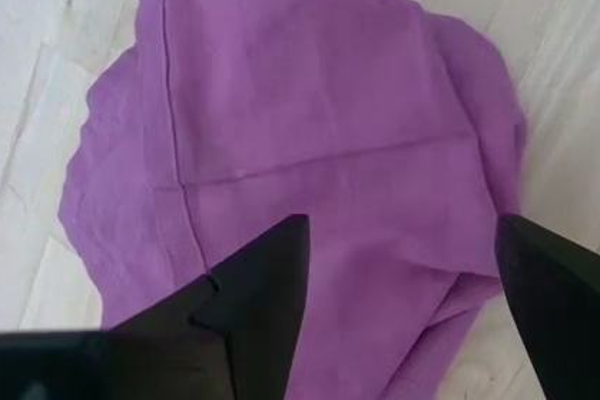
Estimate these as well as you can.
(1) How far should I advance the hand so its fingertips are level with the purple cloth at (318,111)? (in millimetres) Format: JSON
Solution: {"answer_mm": 62}
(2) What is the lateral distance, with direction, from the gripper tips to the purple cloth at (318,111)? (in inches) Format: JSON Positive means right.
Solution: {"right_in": -1.0}
